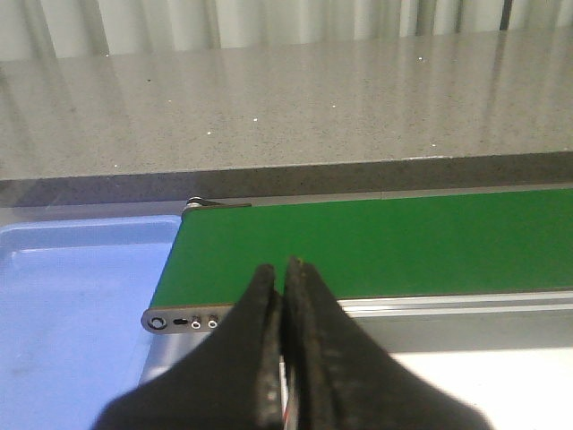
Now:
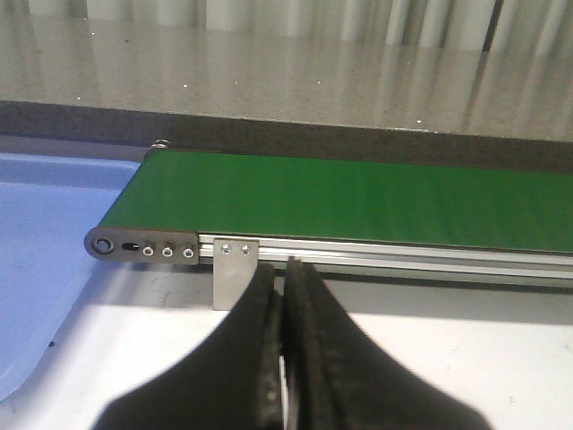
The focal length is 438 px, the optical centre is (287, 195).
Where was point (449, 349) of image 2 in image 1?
[477, 385]
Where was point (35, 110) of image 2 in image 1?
[80, 183]
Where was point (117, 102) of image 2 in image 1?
[150, 165]
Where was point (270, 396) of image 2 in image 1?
on the gripper
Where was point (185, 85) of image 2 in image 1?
[209, 132]
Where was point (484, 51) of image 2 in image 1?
[502, 30]
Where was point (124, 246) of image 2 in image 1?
[175, 322]
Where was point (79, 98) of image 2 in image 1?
[116, 165]
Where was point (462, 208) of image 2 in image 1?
[479, 244]
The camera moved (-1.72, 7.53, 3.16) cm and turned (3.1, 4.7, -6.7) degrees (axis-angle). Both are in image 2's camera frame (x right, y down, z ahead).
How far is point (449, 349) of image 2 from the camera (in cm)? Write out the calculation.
In image 1: (477, 385)
Lens distortion: small
Corrected for the turn = (477, 385) rotated by (-3.1, -4.7, 6.7) degrees = (416, 427)
Disparity in y = 427 - 349 = 78 px
Pixels from centre = 427 - 195 = 232 px
Depth = (focal length * move down - pixels from centre * move ahead) / disparity = (438 * 7.53 - 232 * 3.16) / 78 = (3298.14 - 733.12) / 78 = 2565.02 / 78 = 32.9 cm
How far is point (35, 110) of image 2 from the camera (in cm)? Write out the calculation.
In image 1: (80, 183)
Lens distortion: small
Corrected for the turn = (80, 183) rotated by (-3.1, -4.7, 6.7) degrees = (36, 179)
Disparity in y = 179 - 110 = 69 px
Pixels from centre = 179 - 195 = -16 px
Depth = (focal length * move down - pixels from centre * move ahead) / disparity = (438 * 7.53 - (-16) * 3.16) / 69 = (3298.14 - (-50.56)) / 69 = 3348.7 / 69 = 48.5 cm
